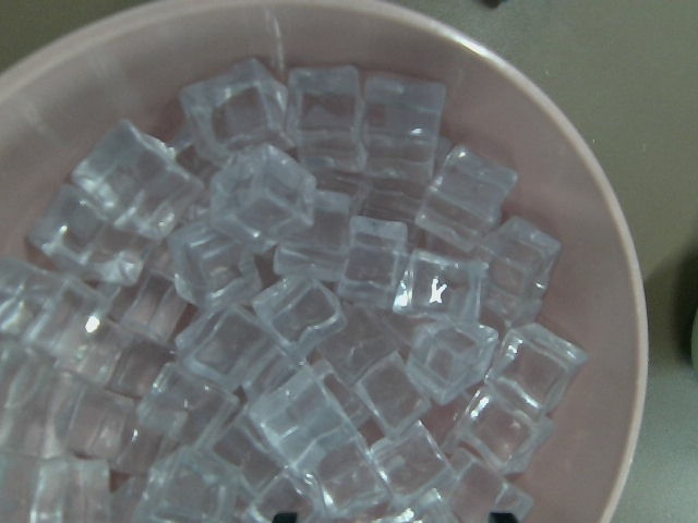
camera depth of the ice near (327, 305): 7 inches
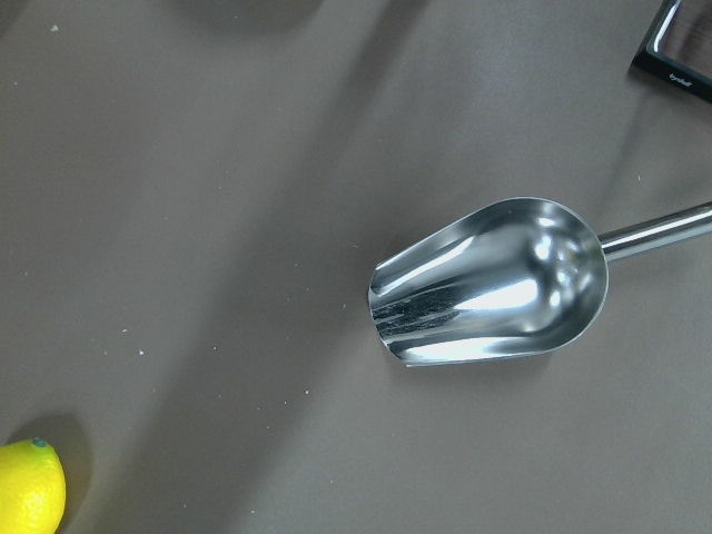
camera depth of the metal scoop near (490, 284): 13 inches
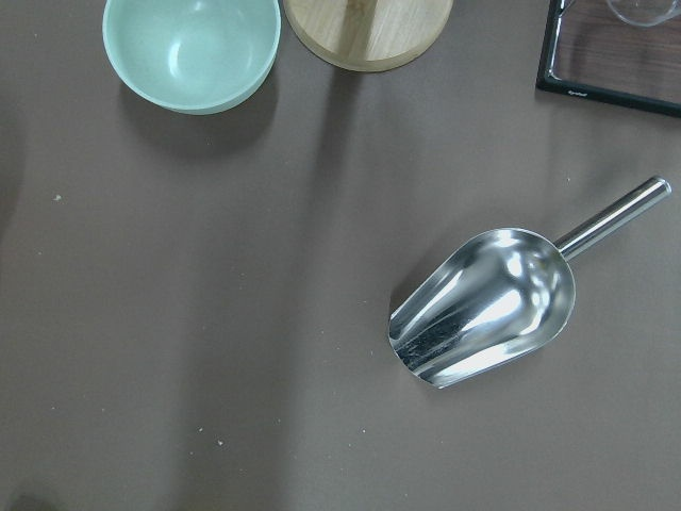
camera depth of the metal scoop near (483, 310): 15 inches
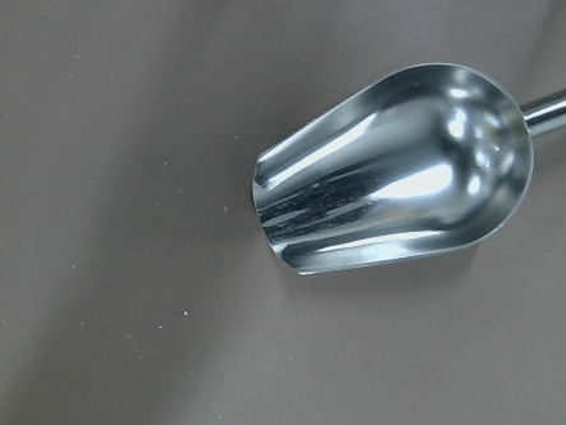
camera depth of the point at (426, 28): 14 inches
